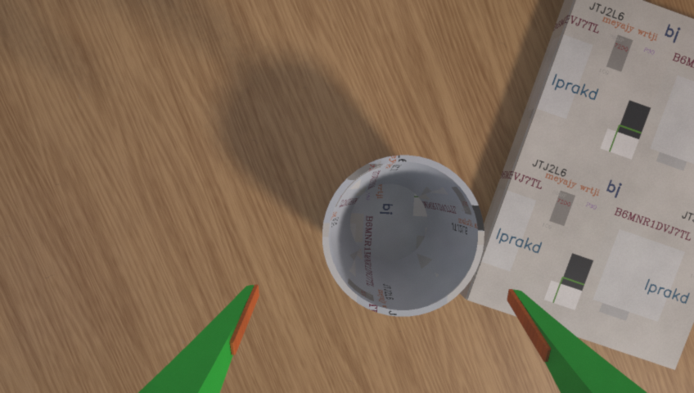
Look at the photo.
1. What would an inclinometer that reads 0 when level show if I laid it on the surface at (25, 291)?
approximately 0 deg
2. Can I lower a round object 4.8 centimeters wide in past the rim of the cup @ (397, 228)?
yes
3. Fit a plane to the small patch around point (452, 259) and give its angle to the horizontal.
approximately 81 deg
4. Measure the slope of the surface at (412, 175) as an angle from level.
approximately 77 deg
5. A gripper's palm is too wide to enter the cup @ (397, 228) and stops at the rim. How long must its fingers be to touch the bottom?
approximately 5.6 centimeters
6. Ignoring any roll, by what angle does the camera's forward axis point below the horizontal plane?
approximately 87 deg
